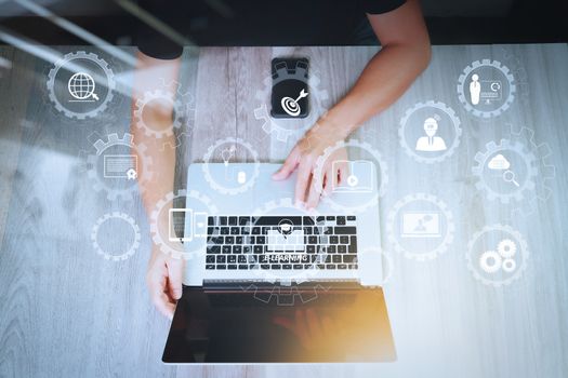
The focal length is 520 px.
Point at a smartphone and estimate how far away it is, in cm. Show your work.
Position in the image: (290, 88)
Opposite edges: (289, 118), (290, 58)
Apparent span = sqrt((290 - 289)**2 + (118 - 58)**2) = 60 px
True span ~ 12.4 cm
Distance = focal length * true span / apparent span = 520 * 12.4 / 60 = 107.5 cm
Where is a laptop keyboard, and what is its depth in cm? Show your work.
Position in the image: (281, 242)
Opposite edges: (208, 243), (356, 242)
Apparent span = sqrt((356 - 208)**2 + (243 - 242)**2) = 148 px
True span ~ 27.4 cm
Distance = focal length * true span / apparent span = 520 * 27.4 / 148 = 96.3 cm
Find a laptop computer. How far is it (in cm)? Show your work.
Position in the image: (277, 278)
Opposite edges: (175, 237), (385, 306)
Apparent span = sqrt((385 - 175)**2 + (306 - 237)**2) = 221 px
True span ~ 40.2 cm
Distance = focal length * true span / apparent span = 520 * 40.2 / 221 = 94.6 cm
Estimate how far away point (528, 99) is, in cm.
105.5
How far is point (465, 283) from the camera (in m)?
0.96
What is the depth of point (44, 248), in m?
0.99
